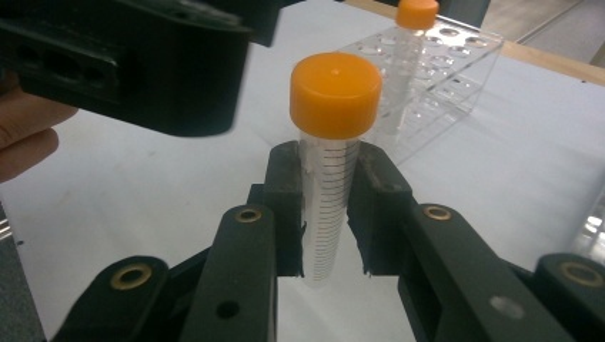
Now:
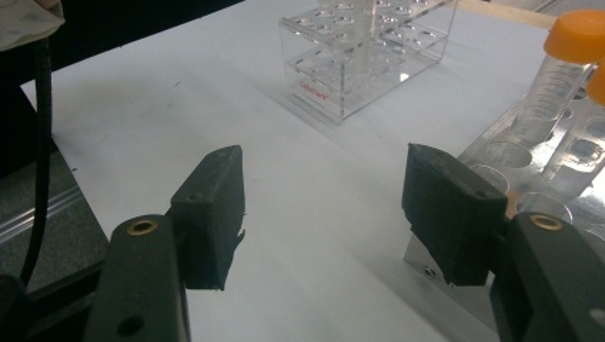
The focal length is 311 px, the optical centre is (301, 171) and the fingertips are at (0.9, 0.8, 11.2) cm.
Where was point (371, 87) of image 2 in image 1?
[402, 147]
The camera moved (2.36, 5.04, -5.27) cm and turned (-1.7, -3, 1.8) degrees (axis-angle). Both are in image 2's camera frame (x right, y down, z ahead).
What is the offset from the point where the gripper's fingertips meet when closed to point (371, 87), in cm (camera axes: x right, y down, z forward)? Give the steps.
Same point in image 1: (402, 147)
Lens distortion: small
With the camera's turn undone = (402, 147) rotated by (1.7, 3, -1.8) degrees = (420, 134)
Disparity in x = 420 - 371 = 49 px
Pixels from centre = 420 - 301 = 119 px
Depth = (focal length × move right - pixels from centre × move ahead) / disparity = (311 × 2.36 - 119 × (-5.27)) / 49 = (733.96 - (-627.13)) / 49 = 1361.09 / 49 = 27.8 cm
Right of the camera = (x - centre x) × depth / focal length = (371 - 301) × 27.8 / 311 = 6.3 cm
Down from the camera = (y - centre y) × depth / focal length = (87 - 171) × 27.8 / 311 = -7.5 cm
Offset = (right, down, depth) - fingertips = (6.3, -7.5, 27.8) - (0.9, 0.8, 11.2) = (5.4, -8.3, 16.6) cm
If I closed now, would that point be between the fingertips? no
